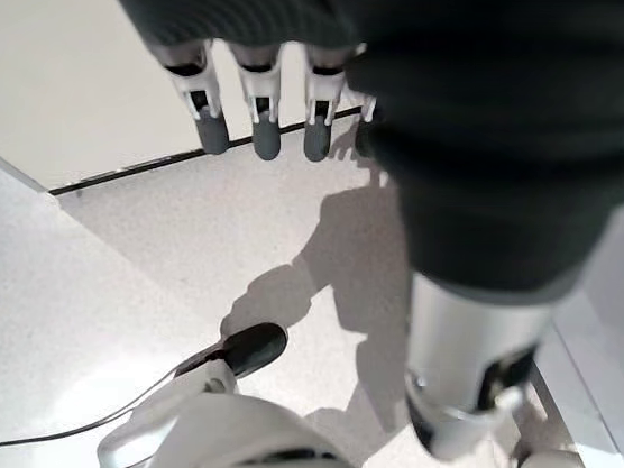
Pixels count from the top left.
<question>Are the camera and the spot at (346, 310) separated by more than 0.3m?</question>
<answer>yes</answer>
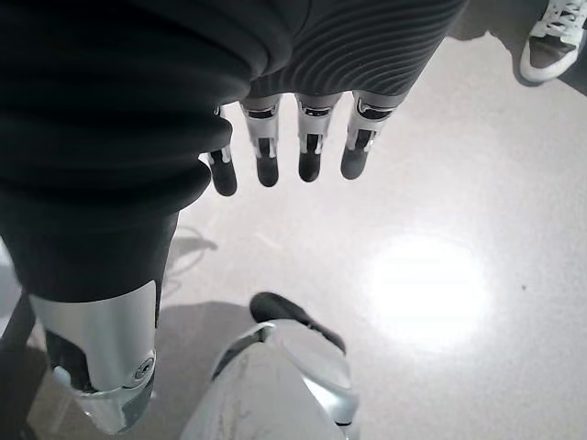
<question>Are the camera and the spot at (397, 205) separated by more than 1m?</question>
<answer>no</answer>
